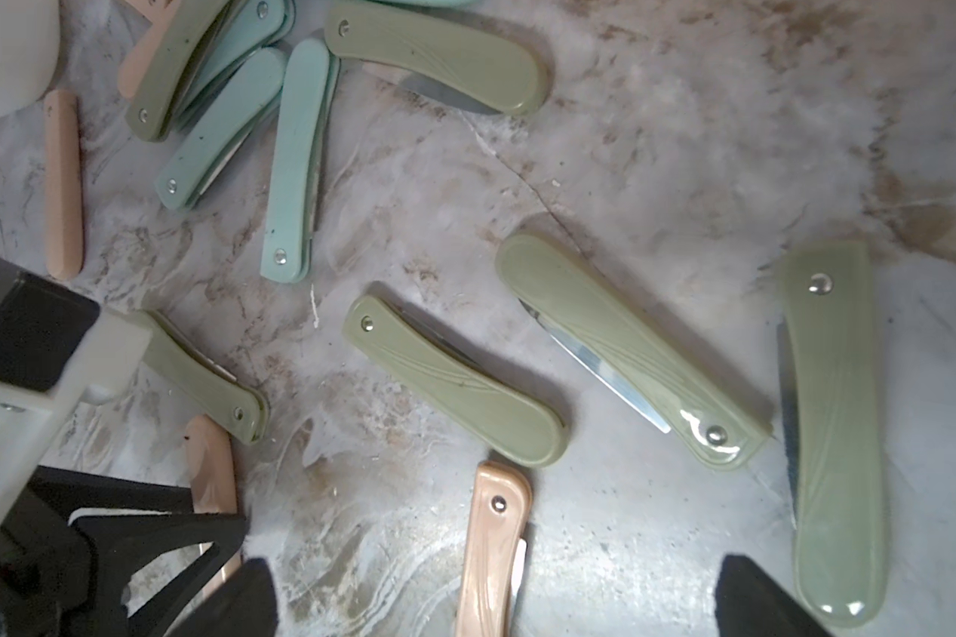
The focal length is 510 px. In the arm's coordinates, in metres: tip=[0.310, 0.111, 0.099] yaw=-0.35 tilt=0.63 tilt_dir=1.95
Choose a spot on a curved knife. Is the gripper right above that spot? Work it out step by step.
Curved knife: at (597, 327)
Spot straight below the gripper: (613, 454)
Gap right in the picture ≈ -0.003 m
Gap up in the picture ≈ 0.040 m
Picture right, in the arm's axes = (cos(yaw), sin(yaw)) = (cos(-0.35), sin(-0.35)) = (0.939, -0.343)
Picture up, in the arm's axes = (-sin(yaw), cos(yaw)) = (0.343, 0.939)
Move = gap right * picture right + gap up * picture up = -0.003 * (0.939, -0.343) + 0.040 * (0.343, 0.939) = (0.011, 0.039) m
New position = tip + move = (0.310, 0.111) + (0.011, 0.039) = (0.321, 0.150) m
Distance to move = sqrt(0.011^2 + 0.039^2) = 0.041 m
Lined up (within 0.02 m)? 0.041 >= 0.02, so no
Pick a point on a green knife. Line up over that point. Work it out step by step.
Green knife: at (823, 274)
Spot straight below the gripper: (613, 454)
Gap right in the picture ≈ 0.058 m
Gap up in the picture ≈ 0.056 m
Picture right, in the arm's axes = (cos(yaw), sin(yaw)) = (cos(-0.35), sin(-0.35)) = (0.939, -0.343)
Picture up, in the arm's axes = (-sin(yaw), cos(yaw)) = (0.343, 0.939)
Move = gap right * picture right + gap up * picture up = 0.058 * (0.939, -0.343) + 0.056 * (0.343, 0.939) = (0.074, 0.033) m
New position = tip + move = (0.310, 0.111) + (0.074, 0.033) = (0.384, 0.144) m
Distance to move = sqrt(0.074^2 + 0.033^2) = 0.081 m
Lined up before moving (within 0.02 m)? 0.081 >= 0.02, so no
